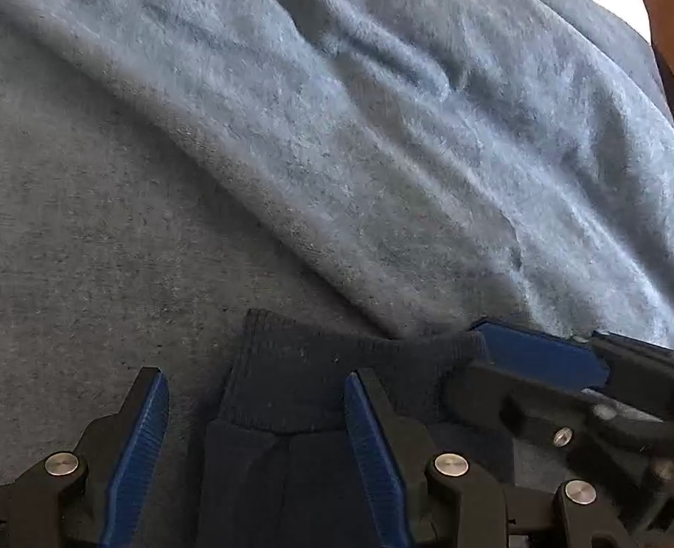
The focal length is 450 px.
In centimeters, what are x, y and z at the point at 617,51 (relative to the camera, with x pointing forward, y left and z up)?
(24.9, -20.8, 15.1)

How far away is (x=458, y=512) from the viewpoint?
6.6 centimetres

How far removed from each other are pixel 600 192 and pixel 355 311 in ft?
0.591

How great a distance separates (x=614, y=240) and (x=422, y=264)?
154 millimetres

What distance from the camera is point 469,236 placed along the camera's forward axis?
17.8 cm

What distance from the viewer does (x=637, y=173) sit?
0.227m

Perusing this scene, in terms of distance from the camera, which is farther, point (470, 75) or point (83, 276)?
point (470, 75)

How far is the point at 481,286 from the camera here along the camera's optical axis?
0.174 m

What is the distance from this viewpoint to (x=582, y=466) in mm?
95

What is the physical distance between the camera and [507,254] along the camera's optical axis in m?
0.184

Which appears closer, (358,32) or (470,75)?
(358,32)

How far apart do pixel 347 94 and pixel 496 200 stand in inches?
3.14

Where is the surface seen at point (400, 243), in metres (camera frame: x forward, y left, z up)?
(0.162, -0.023, 0.011)

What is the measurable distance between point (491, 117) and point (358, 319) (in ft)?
0.422

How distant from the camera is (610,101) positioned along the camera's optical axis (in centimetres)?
21.5

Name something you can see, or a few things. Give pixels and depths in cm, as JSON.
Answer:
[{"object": "pants", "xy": [300, 509], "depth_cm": 11.5}]

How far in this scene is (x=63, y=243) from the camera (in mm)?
110

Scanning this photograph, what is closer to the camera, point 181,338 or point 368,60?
point 181,338
